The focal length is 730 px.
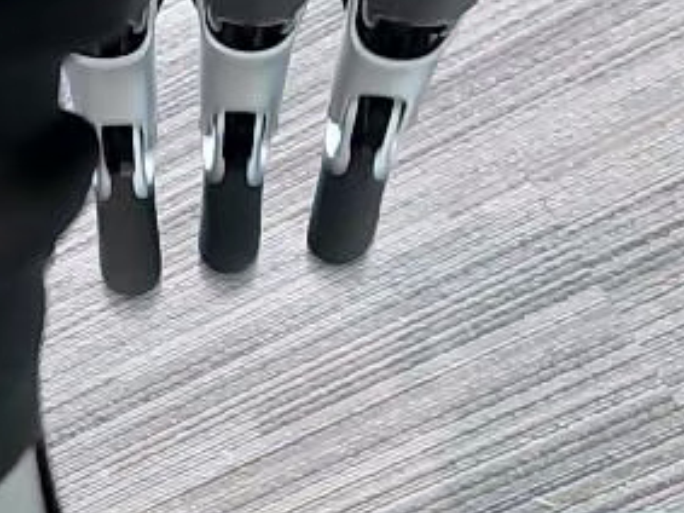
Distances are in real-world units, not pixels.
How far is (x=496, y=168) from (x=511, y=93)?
6.2 cm

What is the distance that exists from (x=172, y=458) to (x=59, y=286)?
0.17 meters

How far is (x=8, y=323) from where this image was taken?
5.8 cm

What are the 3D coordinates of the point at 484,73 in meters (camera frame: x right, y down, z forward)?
(0.110, -0.146, 0.620)

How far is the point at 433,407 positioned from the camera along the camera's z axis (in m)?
0.58

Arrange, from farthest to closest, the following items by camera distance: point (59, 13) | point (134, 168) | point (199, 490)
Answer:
point (199, 490) > point (134, 168) > point (59, 13)

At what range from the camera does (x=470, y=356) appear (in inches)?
23.04

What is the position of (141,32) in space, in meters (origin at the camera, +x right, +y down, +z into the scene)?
(-0.036, -0.041, 0.127)

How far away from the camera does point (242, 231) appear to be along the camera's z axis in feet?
0.61

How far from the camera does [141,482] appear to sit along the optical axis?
0.57m

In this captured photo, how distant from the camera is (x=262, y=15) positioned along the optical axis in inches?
4.85

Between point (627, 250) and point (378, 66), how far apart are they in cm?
49.8

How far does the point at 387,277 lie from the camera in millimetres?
595

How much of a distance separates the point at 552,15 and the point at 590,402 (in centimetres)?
30.1

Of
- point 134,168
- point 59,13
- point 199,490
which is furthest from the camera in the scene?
point 199,490

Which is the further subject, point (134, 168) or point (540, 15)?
point (540, 15)

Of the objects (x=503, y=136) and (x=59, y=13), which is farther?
(x=503, y=136)

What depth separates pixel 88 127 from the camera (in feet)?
0.20

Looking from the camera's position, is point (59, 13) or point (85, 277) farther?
point (85, 277)

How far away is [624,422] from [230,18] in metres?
0.53

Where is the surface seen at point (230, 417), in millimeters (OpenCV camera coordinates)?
(-89, 129, 580)

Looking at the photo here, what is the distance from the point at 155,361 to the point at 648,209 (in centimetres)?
39.4

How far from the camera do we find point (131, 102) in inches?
5.45
